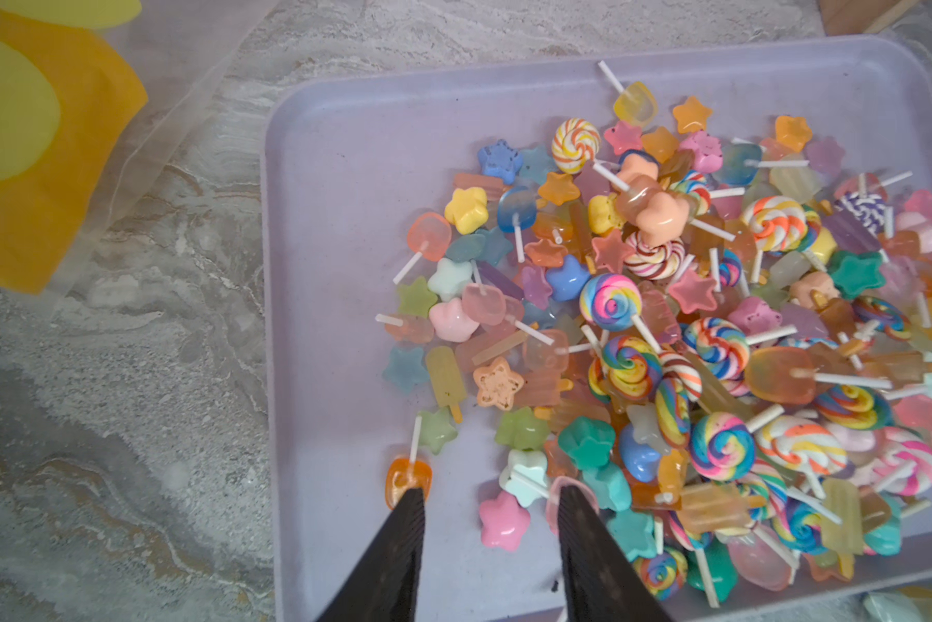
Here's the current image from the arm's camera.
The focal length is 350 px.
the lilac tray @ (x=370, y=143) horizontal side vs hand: left
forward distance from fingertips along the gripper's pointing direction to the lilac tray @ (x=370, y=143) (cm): 14.6
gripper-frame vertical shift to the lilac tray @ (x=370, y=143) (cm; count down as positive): -7.6
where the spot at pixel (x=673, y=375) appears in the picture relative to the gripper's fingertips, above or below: above
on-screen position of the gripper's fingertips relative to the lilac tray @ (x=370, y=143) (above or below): below
